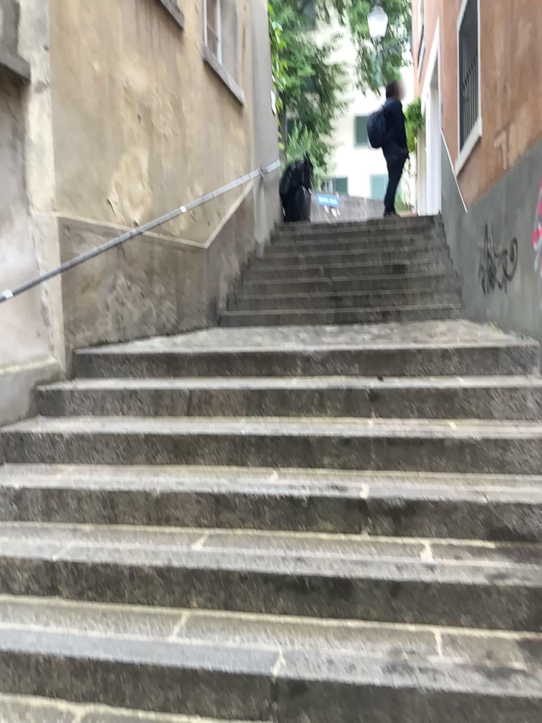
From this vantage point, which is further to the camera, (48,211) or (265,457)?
(48,211)

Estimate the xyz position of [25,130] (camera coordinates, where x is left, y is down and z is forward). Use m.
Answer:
(1.30, -1.19, 3.22)

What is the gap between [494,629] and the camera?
1859mm

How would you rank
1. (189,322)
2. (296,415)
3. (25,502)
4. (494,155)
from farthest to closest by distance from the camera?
(189,322), (494,155), (296,415), (25,502)

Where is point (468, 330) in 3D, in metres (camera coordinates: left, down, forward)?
(-1.11, -0.13, 3.38)

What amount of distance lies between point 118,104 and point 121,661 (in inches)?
133

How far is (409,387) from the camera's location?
2844 millimetres

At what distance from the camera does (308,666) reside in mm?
1752

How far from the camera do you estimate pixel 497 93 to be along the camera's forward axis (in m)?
3.49

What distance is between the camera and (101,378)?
322cm

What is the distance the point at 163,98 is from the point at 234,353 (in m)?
2.45

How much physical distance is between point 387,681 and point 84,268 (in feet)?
8.66

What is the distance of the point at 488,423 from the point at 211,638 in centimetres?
143

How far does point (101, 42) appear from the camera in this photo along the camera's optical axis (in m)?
3.77

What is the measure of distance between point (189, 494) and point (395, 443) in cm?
88

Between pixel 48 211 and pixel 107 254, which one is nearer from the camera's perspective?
pixel 48 211

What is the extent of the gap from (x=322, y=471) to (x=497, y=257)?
2.12 metres

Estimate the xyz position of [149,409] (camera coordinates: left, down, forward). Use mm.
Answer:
(602, 280, 3020)

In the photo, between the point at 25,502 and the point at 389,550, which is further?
the point at 25,502

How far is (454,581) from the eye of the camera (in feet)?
6.31

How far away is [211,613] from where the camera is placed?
2064mm

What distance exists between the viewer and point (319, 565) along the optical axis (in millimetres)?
2051

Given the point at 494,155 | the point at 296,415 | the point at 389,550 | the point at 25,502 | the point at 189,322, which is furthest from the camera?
the point at 189,322
